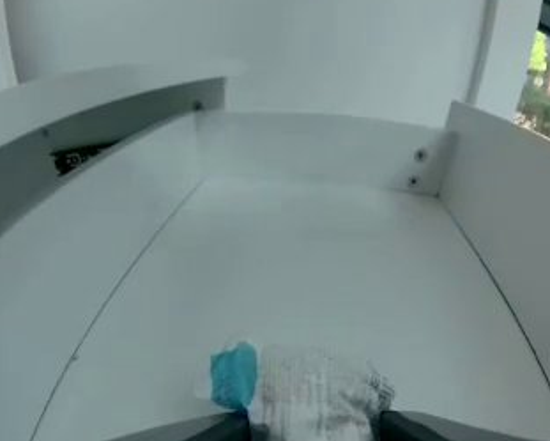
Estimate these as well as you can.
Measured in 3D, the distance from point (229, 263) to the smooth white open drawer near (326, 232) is 85 millimetres.
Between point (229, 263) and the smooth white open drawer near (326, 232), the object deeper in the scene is the smooth white open drawer near (326, 232).
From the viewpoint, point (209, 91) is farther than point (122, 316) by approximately 159 millimetres.
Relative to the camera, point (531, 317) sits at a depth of 118 millimetres.
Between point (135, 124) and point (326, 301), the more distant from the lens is point (135, 124).
